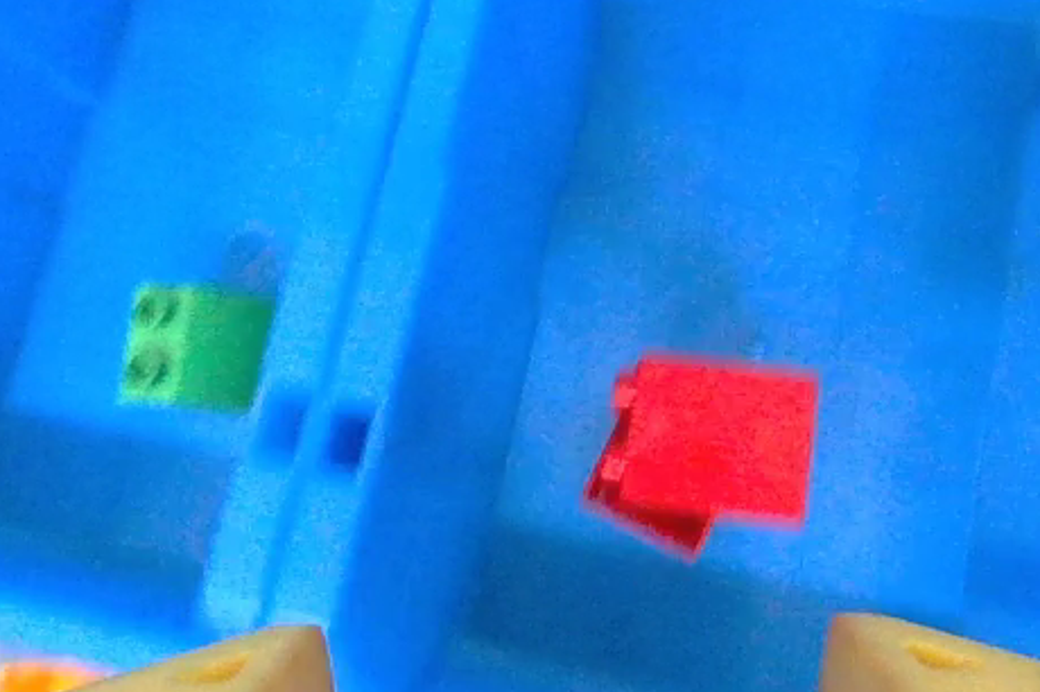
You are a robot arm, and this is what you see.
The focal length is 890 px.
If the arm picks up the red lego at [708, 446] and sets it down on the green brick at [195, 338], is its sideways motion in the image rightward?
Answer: no
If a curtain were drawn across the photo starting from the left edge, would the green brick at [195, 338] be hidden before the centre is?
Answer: yes
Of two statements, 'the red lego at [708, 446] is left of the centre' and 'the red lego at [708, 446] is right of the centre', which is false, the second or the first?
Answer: the first
